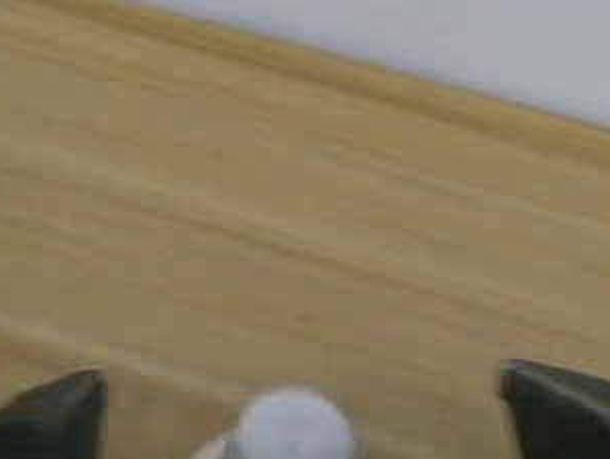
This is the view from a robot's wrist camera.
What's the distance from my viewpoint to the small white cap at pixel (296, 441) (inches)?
3.5 inches.

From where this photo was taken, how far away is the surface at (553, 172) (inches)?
8.0 inches.

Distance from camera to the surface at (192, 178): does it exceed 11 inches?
No.

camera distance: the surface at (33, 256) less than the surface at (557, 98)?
Yes.

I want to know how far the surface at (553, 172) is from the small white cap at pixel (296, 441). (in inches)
5.4 inches.

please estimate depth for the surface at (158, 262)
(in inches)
6.3 inches.

